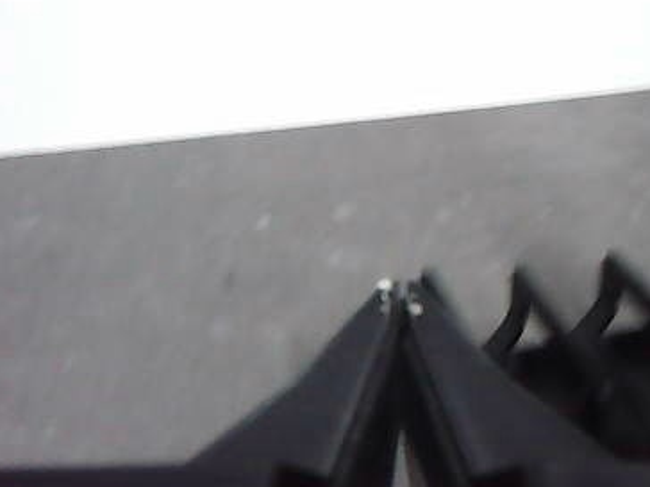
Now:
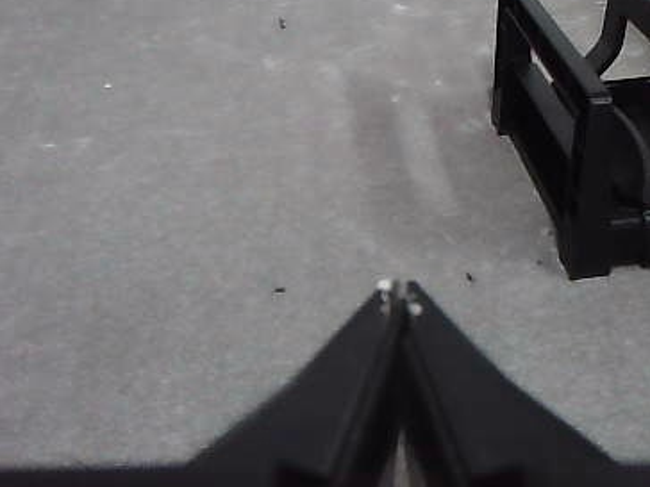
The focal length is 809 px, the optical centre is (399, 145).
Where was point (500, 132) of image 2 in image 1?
hidden
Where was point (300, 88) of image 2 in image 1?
[247, 357]
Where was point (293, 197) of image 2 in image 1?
hidden
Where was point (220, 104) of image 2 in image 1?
[174, 380]
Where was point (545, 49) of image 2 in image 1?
hidden
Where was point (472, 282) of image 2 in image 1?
out of view
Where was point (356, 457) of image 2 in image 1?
on the gripper
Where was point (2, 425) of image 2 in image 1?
out of view
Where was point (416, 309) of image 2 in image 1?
on the gripper
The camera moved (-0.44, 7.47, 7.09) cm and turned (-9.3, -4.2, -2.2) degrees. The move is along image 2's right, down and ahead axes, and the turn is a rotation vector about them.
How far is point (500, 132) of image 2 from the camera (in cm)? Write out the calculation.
Same point in image 1: hidden, so can't triangulate
Estimated depth ~ 39.6 cm
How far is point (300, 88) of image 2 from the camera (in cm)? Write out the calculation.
Same point in image 1: (247, 357)
Lens distortion: small
Corrected for the turn = (247, 357) rotated by (9.3, 4.2, 2.2) degrees = (306, 215)
Parallax in y = 215 - 88 = 127 px
Pixels from centre = 215 - 145 = 70 px
Depth = (focal length * move down - pixels from centre * move ahead) / parallax = (809 * 7.47 - 70 * 7.09) / 127 = (6043.23 - 496.3) / 127 = 5546.93 / 127 = 43.7 cm
